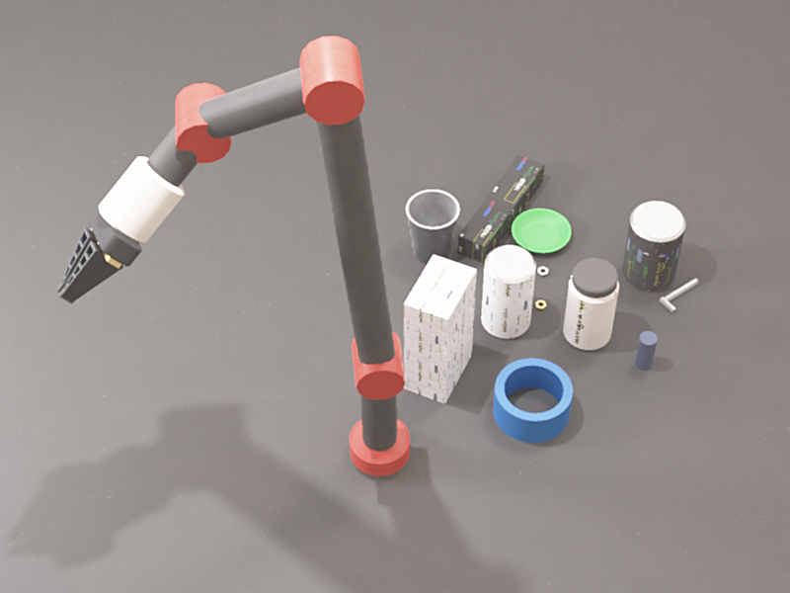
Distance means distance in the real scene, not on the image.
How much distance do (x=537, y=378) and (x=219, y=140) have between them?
60.5 centimetres

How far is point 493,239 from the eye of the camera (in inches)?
86.03

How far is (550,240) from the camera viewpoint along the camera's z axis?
2219 millimetres

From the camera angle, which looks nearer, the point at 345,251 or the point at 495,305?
the point at 345,251

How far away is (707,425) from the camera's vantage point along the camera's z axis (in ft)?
6.63

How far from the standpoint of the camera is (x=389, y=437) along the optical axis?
1.94 metres

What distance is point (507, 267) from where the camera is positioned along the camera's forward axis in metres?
2.03

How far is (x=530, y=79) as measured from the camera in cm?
243.9

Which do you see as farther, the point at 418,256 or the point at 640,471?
the point at 418,256

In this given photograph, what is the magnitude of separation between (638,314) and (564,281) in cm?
11.4

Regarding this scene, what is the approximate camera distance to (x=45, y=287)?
2173mm

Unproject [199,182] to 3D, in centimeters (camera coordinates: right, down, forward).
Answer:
(-28.6, -16.7, 230.0)

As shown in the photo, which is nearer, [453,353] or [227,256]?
[453,353]

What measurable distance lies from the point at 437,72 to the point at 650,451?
0.76 meters

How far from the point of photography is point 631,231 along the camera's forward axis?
82.82 inches

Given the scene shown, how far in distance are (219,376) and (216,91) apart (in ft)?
1.72

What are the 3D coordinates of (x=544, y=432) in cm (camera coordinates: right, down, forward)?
(19.0, 17.2, 198.9)
